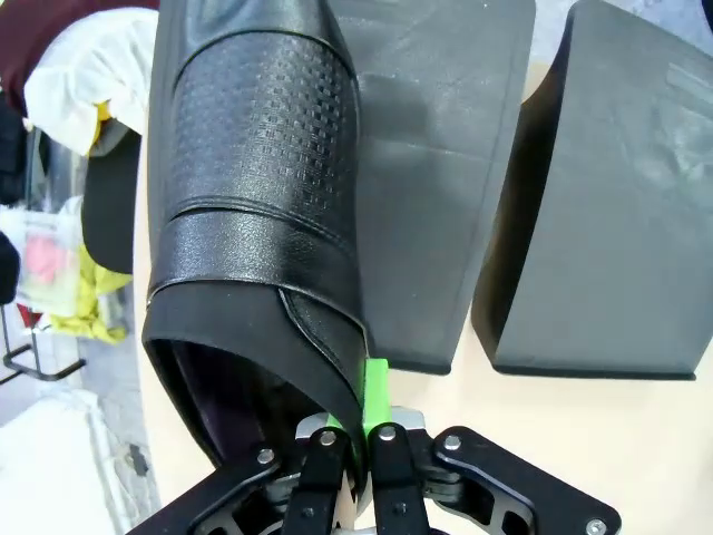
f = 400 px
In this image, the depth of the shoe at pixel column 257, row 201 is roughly 0.11m.
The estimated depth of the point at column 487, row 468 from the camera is 0.09m.
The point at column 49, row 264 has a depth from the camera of 1.11m.
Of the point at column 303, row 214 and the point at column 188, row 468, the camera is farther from the point at column 188, row 468.
